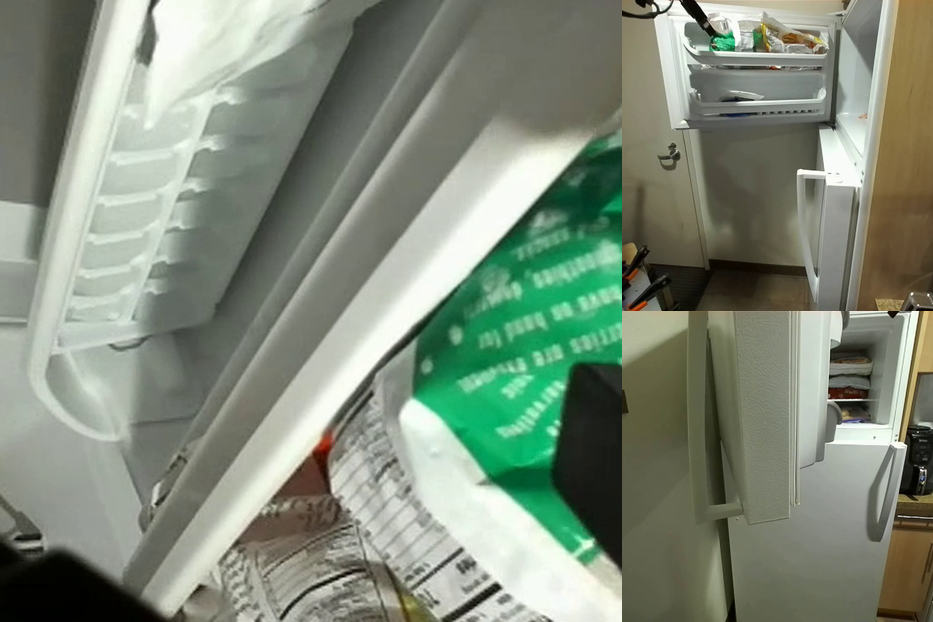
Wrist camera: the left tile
Question: depth from camera for pixel (120, 358)
Answer: 68.9 cm

Question: Give the depth of pixel (9, 439) relative to the camera.
Answer: 88.3 cm

Question: is pixel (422, 276) closer than 10 cm to the camera
Answer: no

Question: How far off is pixel (379, 7) from whoever took this picture?
Answer: 49.6 cm

Question: Would pixel (123, 598) be more than 4 cm from the camera in this shot?
Answer: yes

Question: Taking 20 cm as the threshold, is pixel (335, 86) beyond it from the camera?
Answer: yes

Question: What depth would a depth sensor at the camera report for pixel (195, 77)?
Answer: 40.1 cm

Question: Any idea how far pixel (335, 86) is from pixel (379, 7)?
Answer: 7.4 cm

